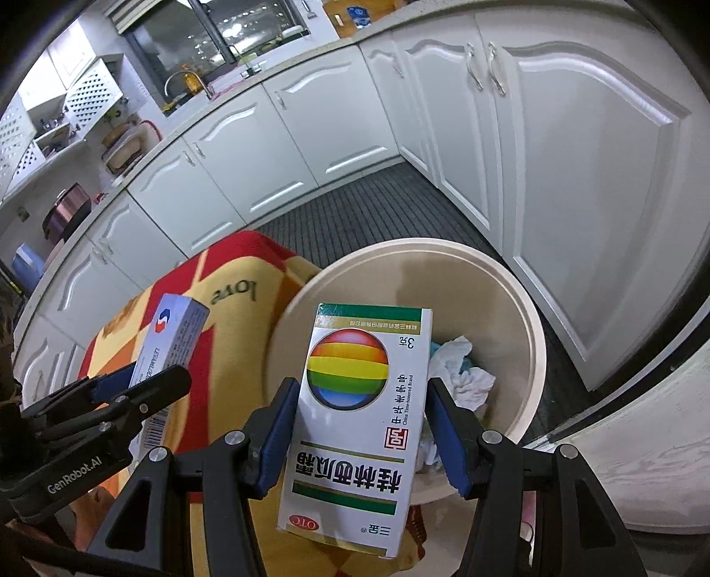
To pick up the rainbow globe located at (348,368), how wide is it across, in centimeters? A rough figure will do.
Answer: 3 cm
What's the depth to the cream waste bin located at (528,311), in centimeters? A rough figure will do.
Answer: 20 cm
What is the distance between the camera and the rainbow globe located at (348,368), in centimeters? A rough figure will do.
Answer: 11 cm
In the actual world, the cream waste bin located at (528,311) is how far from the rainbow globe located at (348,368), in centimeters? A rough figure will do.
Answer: 18 cm
